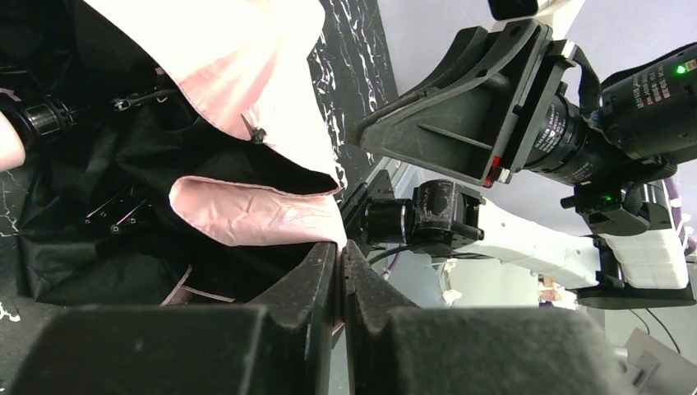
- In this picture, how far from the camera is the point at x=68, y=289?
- It's about 177 mm away.
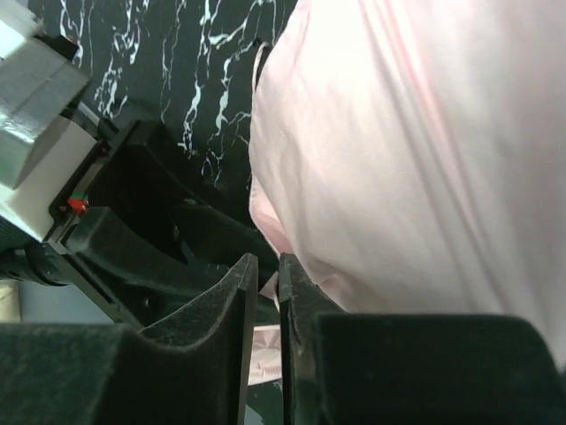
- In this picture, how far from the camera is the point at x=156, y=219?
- It's about 220 mm away.
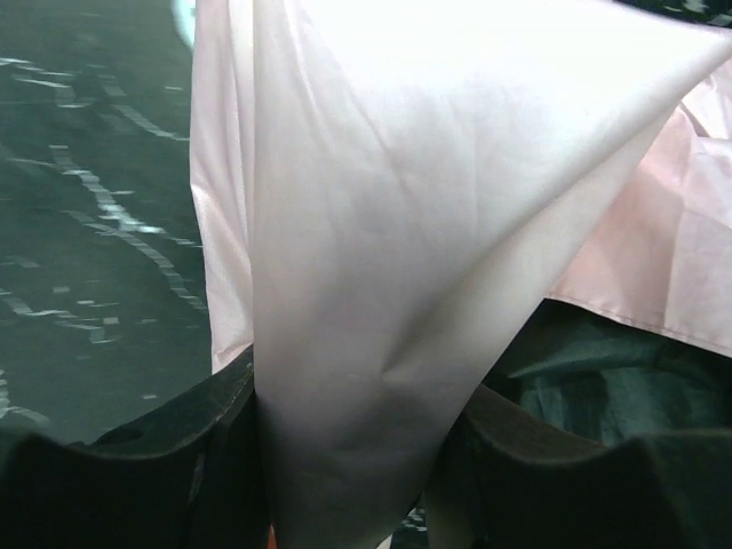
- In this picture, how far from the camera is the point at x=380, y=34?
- It's about 75 mm away.
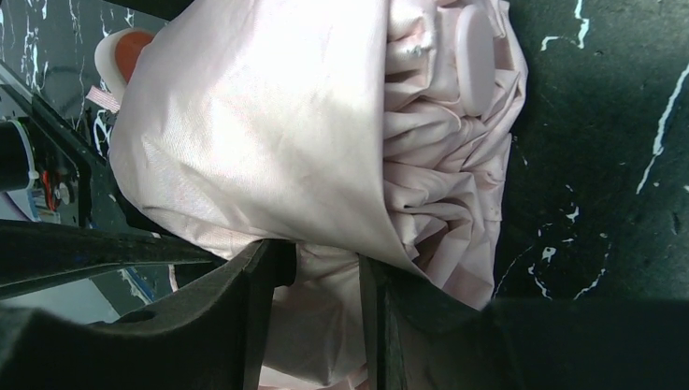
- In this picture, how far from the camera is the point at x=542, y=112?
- It's about 111 mm away.
